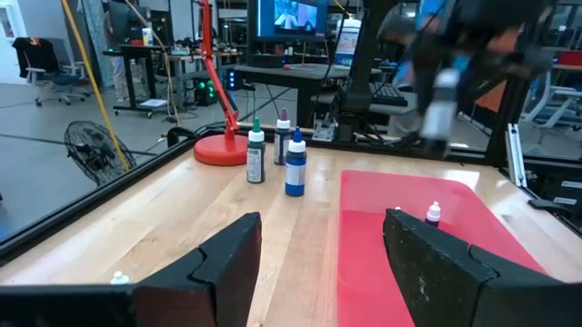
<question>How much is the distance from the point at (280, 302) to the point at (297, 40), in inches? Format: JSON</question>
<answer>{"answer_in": 47.9}</answer>
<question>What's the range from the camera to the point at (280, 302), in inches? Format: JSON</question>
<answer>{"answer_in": 12.1}</answer>
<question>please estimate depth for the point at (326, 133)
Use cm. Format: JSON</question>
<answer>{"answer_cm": 79.7}</answer>
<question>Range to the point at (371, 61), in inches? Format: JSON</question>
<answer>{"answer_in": 24.9}</answer>
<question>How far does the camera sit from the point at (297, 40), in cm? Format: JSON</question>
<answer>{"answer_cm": 130.1}</answer>
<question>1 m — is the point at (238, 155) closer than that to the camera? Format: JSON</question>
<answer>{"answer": true}</answer>
